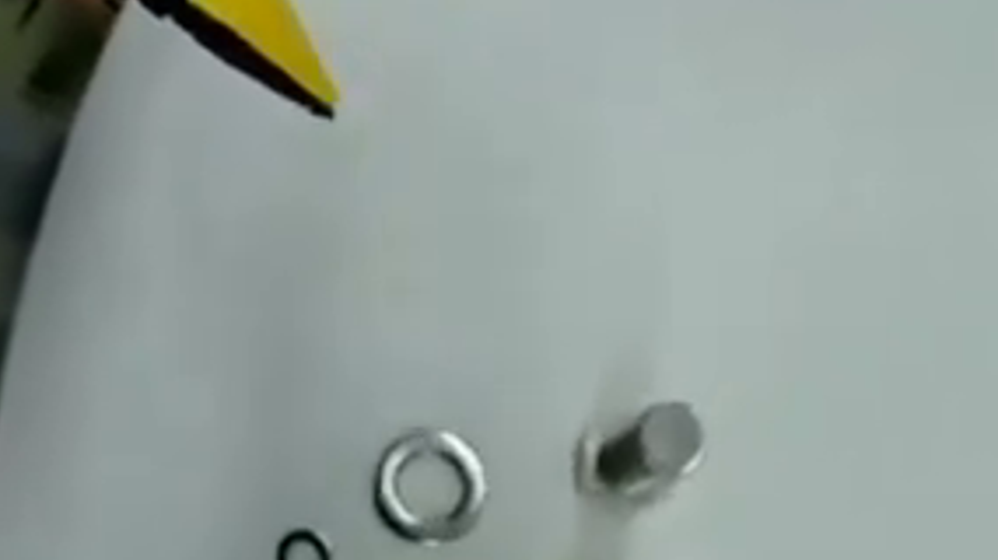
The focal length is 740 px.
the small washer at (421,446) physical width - 0.035 meters.
